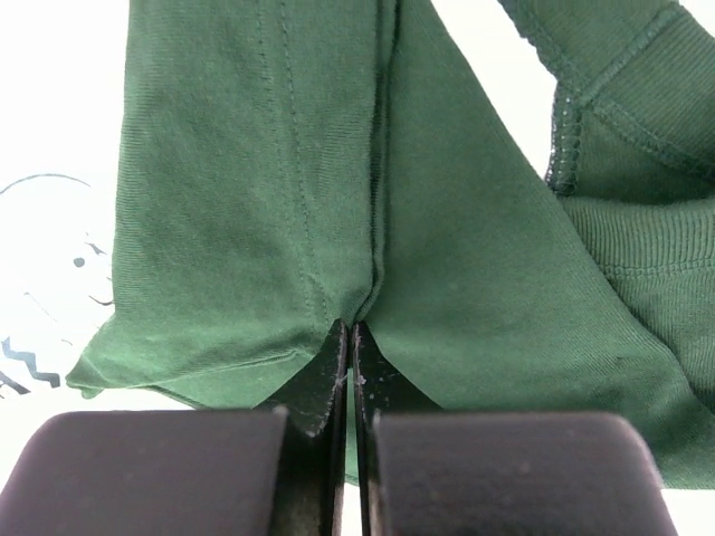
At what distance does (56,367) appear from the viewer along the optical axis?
9.27 inches

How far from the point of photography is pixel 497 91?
4.29 inches

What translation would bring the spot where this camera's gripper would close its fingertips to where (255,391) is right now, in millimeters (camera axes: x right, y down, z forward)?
(-41, 32, 39)

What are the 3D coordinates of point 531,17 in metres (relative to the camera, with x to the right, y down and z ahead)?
(0.040, -0.057, 0.098)

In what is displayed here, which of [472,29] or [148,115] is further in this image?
[148,115]

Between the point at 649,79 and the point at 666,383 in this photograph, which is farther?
the point at 666,383

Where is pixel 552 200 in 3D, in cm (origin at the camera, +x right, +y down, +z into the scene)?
(5.3, -1.8, 11.6)

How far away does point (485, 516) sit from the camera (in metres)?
0.029

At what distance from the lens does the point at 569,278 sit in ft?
0.407

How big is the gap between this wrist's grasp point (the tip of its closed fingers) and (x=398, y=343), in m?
0.018

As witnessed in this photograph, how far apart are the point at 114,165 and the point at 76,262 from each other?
5.8cm

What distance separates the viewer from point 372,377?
9.5 cm

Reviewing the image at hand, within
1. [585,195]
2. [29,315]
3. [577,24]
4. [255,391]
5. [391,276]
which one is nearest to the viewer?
[577,24]

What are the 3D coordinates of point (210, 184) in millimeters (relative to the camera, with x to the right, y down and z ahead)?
(-47, -27, 140)

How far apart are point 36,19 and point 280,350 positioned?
13.3cm

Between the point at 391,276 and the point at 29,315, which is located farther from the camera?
the point at 29,315

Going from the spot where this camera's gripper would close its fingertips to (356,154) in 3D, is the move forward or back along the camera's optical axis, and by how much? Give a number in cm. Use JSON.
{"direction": "back", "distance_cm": 2.5}

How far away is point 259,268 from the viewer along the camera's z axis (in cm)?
15.3

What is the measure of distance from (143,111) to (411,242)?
8.9 cm

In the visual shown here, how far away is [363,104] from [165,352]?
125 millimetres

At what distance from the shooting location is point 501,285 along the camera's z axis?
0.434ft

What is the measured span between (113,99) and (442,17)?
0.350 feet

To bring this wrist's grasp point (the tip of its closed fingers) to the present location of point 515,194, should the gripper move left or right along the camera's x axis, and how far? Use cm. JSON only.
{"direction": "right", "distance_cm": 4.6}

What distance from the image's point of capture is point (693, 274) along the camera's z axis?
11.4 cm

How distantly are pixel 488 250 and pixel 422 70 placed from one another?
0.053 meters

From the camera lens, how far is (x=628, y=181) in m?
0.114

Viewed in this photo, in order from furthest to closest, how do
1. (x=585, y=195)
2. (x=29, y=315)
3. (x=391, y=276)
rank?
(x=29, y=315), (x=391, y=276), (x=585, y=195)
